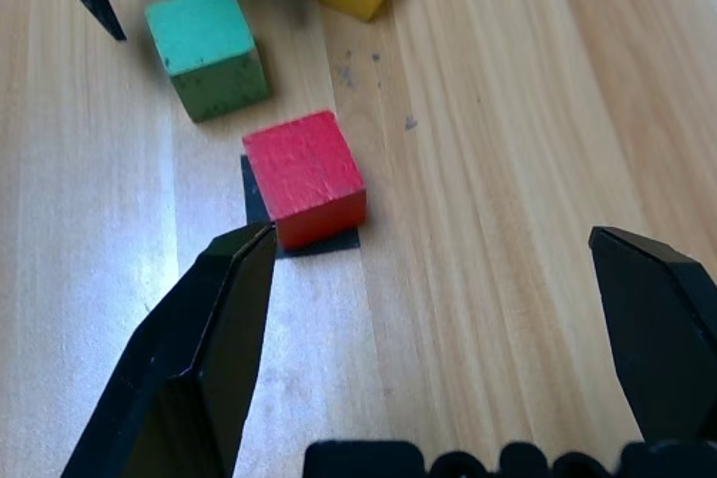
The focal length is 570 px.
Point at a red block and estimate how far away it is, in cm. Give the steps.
Position in the image: (305, 174)
Endpoints: (288, 121), (329, 235)
Size in pixels = √((329 - 288)² + (235 - 121)²) = 121 px
True size ≈ 5.2 cm
Depth = focal length × true size / size in pixels = 570 × 5.2 / 121 = 24.5 cm
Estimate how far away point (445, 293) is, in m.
0.249
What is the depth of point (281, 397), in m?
0.229
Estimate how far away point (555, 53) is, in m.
0.302
